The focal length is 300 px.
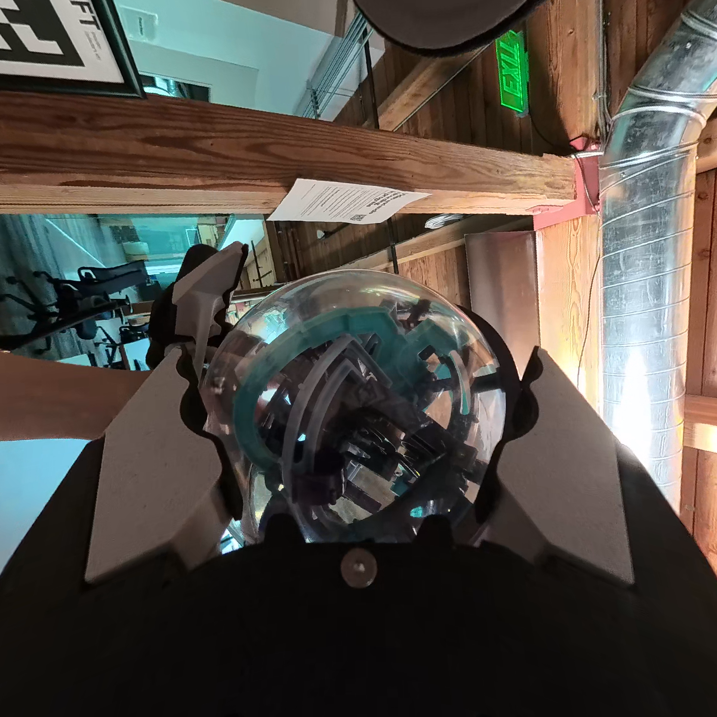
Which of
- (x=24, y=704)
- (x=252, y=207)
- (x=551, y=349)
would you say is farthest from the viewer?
(x=551, y=349)

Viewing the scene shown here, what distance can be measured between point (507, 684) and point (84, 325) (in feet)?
13.656

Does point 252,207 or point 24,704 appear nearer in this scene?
point 24,704

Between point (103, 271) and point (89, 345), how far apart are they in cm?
109.2

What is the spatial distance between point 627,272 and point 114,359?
18.082 ft

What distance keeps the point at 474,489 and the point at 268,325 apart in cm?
10.8

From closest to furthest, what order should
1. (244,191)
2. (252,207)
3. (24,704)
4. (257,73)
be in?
(24,704) → (244,191) → (252,207) → (257,73)

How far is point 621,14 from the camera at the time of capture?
4.917 ft

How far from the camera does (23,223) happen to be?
11.080 feet

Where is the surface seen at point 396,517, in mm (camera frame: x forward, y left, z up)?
(112, -14, -59)

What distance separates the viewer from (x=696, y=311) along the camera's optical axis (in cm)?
156.7

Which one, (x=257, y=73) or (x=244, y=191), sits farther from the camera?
(x=257, y=73)

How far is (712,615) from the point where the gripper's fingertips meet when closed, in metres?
0.131

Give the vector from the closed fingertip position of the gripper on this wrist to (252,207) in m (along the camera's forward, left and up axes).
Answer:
(0.649, 0.283, 0.389)

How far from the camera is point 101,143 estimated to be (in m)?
0.557

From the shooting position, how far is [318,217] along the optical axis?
0.967 meters

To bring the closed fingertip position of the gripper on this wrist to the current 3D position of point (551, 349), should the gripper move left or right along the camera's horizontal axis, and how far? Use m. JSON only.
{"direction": "right", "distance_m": 1.067}

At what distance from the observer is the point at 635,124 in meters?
1.025

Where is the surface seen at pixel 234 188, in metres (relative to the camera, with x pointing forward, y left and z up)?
(0.683, 0.281, 0.387)

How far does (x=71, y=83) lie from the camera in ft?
1.552

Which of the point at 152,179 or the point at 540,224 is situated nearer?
the point at 152,179

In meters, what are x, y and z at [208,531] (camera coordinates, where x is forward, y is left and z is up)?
(0.065, 0.033, -0.038)

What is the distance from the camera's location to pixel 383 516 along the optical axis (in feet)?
0.366

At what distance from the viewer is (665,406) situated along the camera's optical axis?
1170 mm

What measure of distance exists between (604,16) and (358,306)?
2162 mm

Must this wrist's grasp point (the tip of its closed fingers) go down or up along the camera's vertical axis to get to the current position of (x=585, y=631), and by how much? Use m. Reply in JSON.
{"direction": "down", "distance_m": 0.054}

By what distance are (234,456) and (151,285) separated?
585.7cm
